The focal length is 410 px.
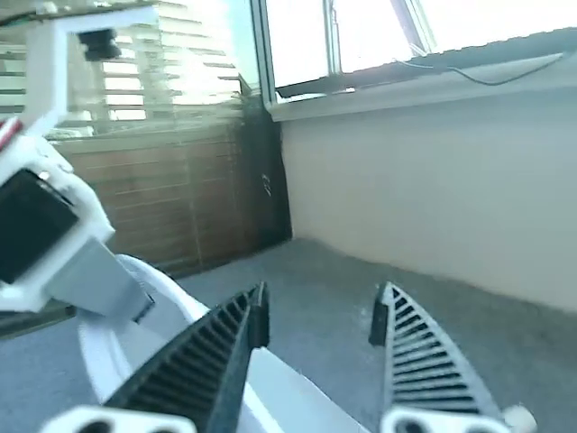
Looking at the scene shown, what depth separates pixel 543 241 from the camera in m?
0.455

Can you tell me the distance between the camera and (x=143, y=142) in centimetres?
65.3

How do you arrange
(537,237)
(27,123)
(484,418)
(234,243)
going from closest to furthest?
(484,418)
(27,123)
(537,237)
(234,243)

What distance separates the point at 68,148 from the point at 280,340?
41.9 cm

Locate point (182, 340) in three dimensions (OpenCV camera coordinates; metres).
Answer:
(-0.028, 0.029, 0.097)

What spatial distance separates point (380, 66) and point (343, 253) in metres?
0.319

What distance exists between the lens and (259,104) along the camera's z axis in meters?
0.754

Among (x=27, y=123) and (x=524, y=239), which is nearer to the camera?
(x=27, y=123)

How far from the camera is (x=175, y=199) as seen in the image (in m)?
0.689

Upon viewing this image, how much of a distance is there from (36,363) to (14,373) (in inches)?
0.91

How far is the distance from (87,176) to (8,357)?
0.868 ft

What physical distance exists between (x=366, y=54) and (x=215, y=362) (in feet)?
2.430

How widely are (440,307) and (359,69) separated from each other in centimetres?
32.3

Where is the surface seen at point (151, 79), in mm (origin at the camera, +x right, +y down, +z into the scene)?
(-238, -219, 653)

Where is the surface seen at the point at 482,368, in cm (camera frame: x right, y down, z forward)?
(16.7, 13.9, 37.4)

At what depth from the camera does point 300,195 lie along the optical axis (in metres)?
0.777

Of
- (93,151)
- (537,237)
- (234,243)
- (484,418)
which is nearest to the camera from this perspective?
(484,418)

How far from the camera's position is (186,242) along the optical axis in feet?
2.321

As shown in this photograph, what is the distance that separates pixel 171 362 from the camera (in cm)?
9.0

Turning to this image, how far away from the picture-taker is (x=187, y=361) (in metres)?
0.091

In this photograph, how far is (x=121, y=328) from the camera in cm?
16.8

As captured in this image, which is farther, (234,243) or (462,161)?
(234,243)

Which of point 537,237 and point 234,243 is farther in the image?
point 234,243
